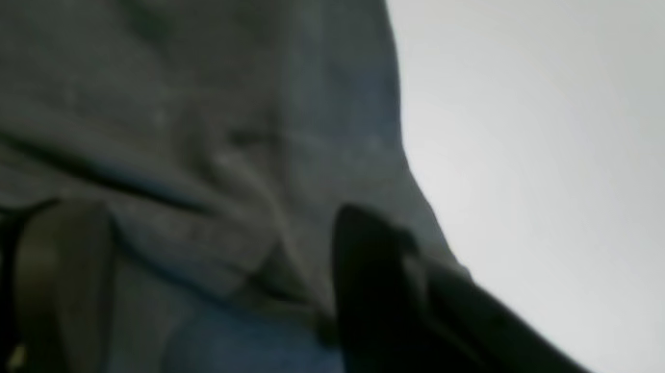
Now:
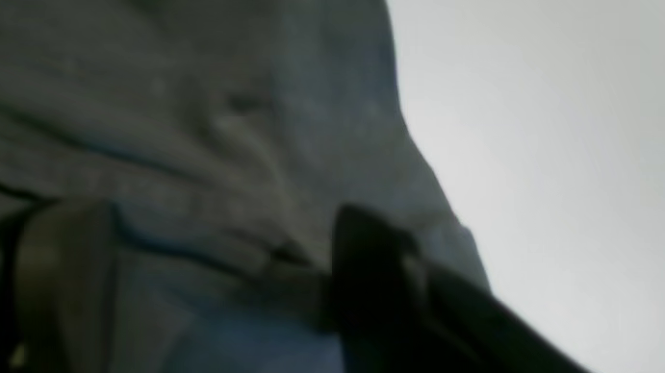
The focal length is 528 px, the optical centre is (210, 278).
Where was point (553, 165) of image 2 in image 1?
[492, 250]
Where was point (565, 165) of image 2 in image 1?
[502, 249]
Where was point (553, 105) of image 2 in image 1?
[492, 193]
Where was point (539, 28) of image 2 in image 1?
[478, 123]
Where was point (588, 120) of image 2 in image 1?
[524, 206]
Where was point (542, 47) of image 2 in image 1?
[481, 140]
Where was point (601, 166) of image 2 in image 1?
[536, 249]
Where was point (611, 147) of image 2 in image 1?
[546, 231]
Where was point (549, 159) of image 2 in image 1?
[488, 243]
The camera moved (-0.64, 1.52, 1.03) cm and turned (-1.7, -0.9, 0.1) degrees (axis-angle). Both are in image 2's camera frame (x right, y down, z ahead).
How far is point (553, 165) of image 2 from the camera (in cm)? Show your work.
In image 1: (492, 250)
Lens distortion: small
Without the rotation = (492, 250) rotated by (1.7, 0.9, -0.1) degrees = (503, 233)
Shift in y = 233 − 165 = 68 px
Pixels from centre = 233 − 278 = -45 px
Depth = (focal length × move down − pixels from centre × move ahead) ÷ shift = (528 × 1.52 − (-45) × 1.03) ÷ 68 = (802.56 − (-46.35)) ÷ 68 = 848.91 ÷ 68 = 12.5 cm
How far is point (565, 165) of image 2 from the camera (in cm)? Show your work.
In image 1: (502, 249)
Lens distortion: small
Without the rotation = (502, 249) rotated by (1.7, 0.9, -0.1) degrees = (513, 232)
Shift in y = 232 − 165 = 67 px
Pixels from centre = 232 − 278 = -46 px
Depth = (focal length × move down − pixels from centre × move ahead) ÷ shift = (528 × 1.52 − (-46) × 1.03) ÷ 67 = (802.56 − (-47.38)) ÷ 67 = 849.94 ÷ 67 = 12.7 cm
